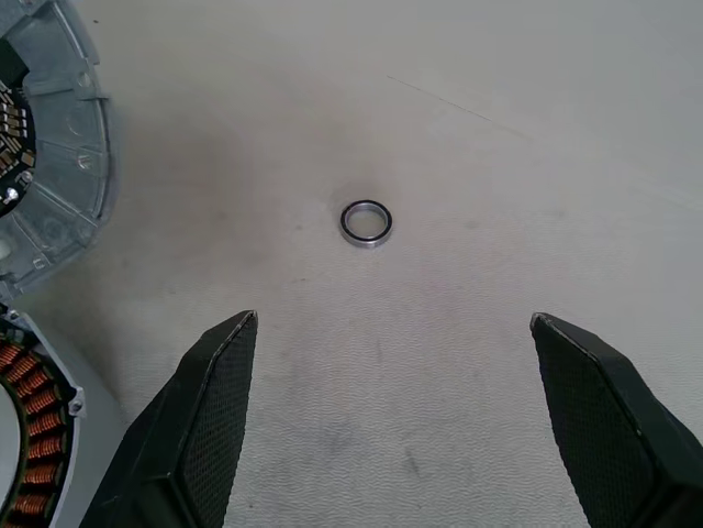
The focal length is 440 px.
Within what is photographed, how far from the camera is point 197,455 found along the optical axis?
0.066 m

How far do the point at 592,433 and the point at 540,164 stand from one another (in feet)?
0.485

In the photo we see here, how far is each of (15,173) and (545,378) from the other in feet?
0.448

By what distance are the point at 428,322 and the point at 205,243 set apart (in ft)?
0.292

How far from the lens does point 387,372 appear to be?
0.471 ft

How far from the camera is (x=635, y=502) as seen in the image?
0.063 m

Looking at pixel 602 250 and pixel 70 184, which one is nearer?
pixel 70 184

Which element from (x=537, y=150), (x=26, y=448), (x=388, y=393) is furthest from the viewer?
(x=537, y=150)

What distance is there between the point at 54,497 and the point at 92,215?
69 mm

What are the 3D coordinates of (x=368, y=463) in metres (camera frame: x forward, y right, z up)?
(0.128, 0.007, -0.060)

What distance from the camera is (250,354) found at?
9.8 cm

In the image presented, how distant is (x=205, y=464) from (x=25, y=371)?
0.081 meters

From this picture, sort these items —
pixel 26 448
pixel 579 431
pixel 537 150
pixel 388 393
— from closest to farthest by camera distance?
pixel 579 431, pixel 26 448, pixel 388 393, pixel 537 150

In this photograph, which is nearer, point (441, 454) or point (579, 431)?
point (579, 431)

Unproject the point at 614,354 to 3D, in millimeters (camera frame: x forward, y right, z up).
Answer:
(78, 49, -17)

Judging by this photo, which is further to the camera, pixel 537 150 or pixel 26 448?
pixel 537 150

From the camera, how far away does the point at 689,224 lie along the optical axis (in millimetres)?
180

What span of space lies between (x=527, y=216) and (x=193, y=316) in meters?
0.137

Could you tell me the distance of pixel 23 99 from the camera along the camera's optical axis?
10.7cm

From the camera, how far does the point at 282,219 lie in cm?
17.4

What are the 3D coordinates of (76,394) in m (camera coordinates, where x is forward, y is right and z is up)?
(0.113, -0.071, -0.035)

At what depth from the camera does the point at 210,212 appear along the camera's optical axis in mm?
174

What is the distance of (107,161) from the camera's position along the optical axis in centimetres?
11.0
